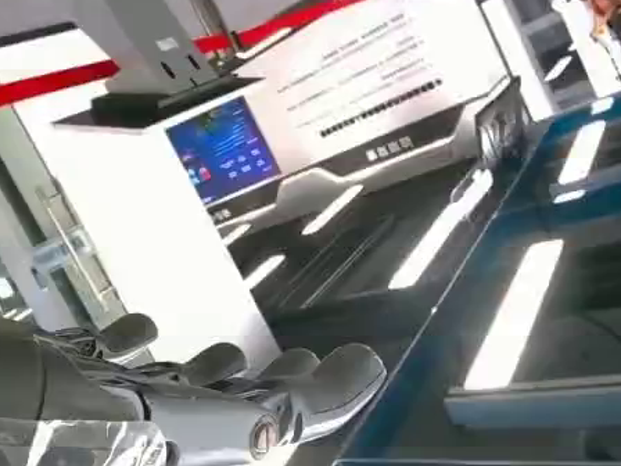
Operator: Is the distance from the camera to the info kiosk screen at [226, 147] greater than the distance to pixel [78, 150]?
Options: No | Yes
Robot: Yes
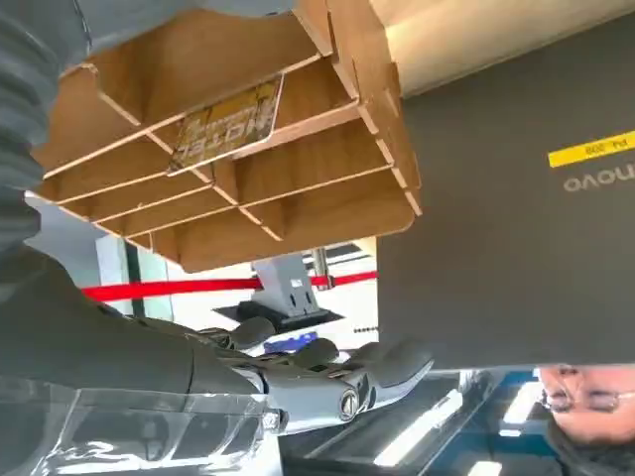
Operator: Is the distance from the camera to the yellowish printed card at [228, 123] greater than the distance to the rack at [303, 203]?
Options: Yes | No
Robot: No
